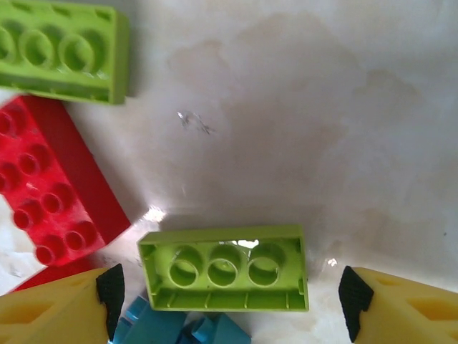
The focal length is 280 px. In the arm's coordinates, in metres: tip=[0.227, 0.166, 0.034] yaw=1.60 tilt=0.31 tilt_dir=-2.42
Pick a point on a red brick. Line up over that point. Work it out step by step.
Red brick: at (50, 193)
Where the gripper would land: (238, 258)
Offset right in the image ≈ -0.068 m
Offset up in the image ≈ 0.026 m
Image right, in the arm's axes = (cos(yaw), sin(yaw)) = (cos(1.60), sin(1.60)) = (-0.029, 1.000)
Image up, in the arm's axes = (-sin(yaw), cos(yaw)) = (-1.000, -0.029)
Move = offset right · image right + offset up · image up = -0.068 · (-0.029, 1.000) + 0.026 · (-1.000, -0.029) = (-0.024, -0.069) m
New position = tip + move = (0.227, 0.166) + (-0.024, -0.069) = (0.203, 0.097) m
Length of the move = √((-0.024)² + (-0.069)²) = 0.073 m
Lined up before the move (within 0.02 m)? 0.073 ≥ 0.02, so no
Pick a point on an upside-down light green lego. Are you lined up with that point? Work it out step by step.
Upside-down light green lego: at (225, 269)
Where the gripper would land: (238, 258)
Offset right in the image ≈ -0.005 m
Offset up in the image ≈ -0.007 m
Image right, in the arm's axes = (cos(yaw), sin(yaw)) = (cos(1.60), sin(1.60)) = (-0.029, 1.000)
Image up, in the arm's axes = (-sin(yaw), cos(yaw)) = (-1.000, -0.029)
Move = offset right · image right + offset up · image up = -0.005 · (-0.029, 1.000) + (-0.007) · (-1.000, -0.029) = (0.007, -0.005) m
New position = tip + move = (0.227, 0.166) + (0.007, -0.005) = (0.234, 0.161) m
Length of the move = √(0.007² + (-0.005)²) = 0.009 m
Lined up (within 0.02 m)? 0.009 < 0.02, so yes
